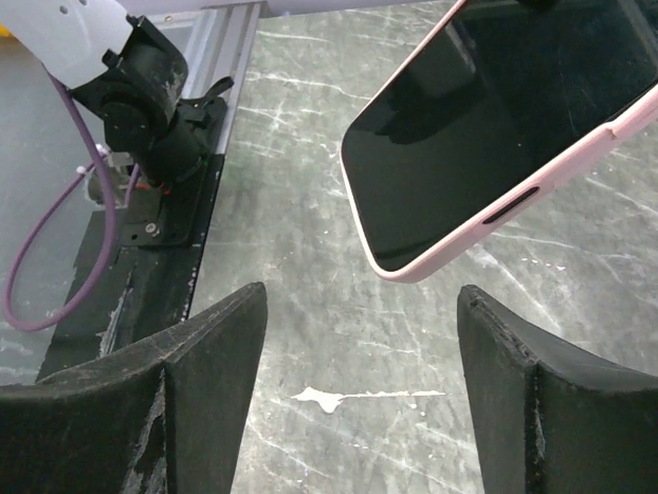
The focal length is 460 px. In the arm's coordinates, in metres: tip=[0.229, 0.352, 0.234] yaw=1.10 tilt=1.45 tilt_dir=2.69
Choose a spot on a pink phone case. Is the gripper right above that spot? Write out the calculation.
Pink phone case: at (619, 129)
Going straight down, the gripper lands at: (401, 428)
Gap right in the image ~ 0.069 m
Gap up in the image ~ 0.016 m
Image right, in the arm's axes = (cos(yaw), sin(yaw)) = (cos(1.10), sin(1.10)) = (0.454, 0.891)
Image up, in the arm's axes = (-sin(yaw), cos(yaw)) = (-0.891, 0.454)
Move = gap right * image right + gap up * image up = 0.069 * (0.454, 0.891) + 0.016 * (-0.891, 0.454) = (0.017, 0.069) m
Target = tip + move = (0.229, 0.352) + (0.017, 0.069) = (0.246, 0.421) m
Distance to move = sqrt(0.017**2 + 0.069**2) = 0.071 m
Lined up (within 0.02 m)? 0.071 >= 0.02, so no
